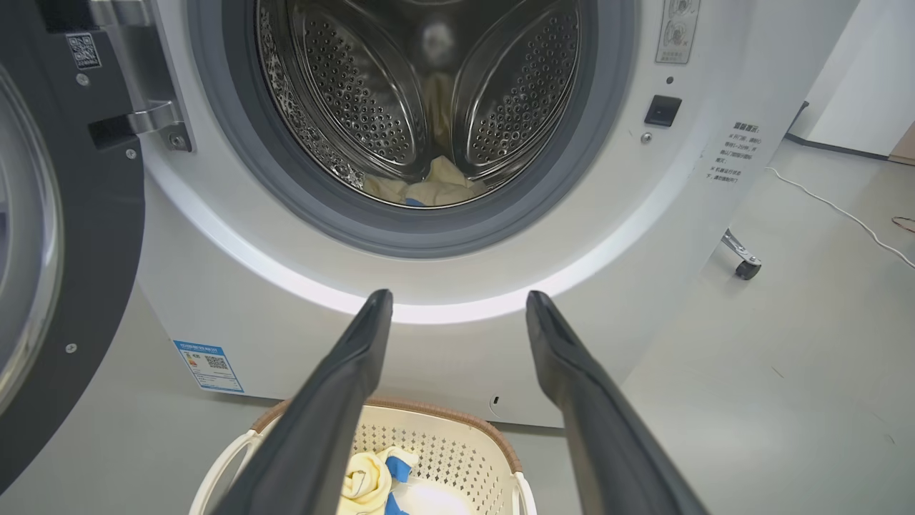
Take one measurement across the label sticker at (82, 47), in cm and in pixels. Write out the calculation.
Physical size ≈ 2.0 cm
Endpoints: (78, 34), (89, 68)
Apparent size = √((89 − 78)² + (68 − 34)²) = 36 px
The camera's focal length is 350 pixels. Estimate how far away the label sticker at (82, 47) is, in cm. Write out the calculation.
Distance = focal length × physical size ÷ apparent size = 350 × 2.0 ÷ 36 = 19.4 cm
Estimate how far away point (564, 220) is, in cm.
33.1
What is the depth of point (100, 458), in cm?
41.8
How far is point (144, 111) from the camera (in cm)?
26.1
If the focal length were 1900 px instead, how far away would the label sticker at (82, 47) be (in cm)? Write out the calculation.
Distance = focal length × physical size ÷ apparent size = 1900 × 2.0 ÷ 36 = 105.6 cm
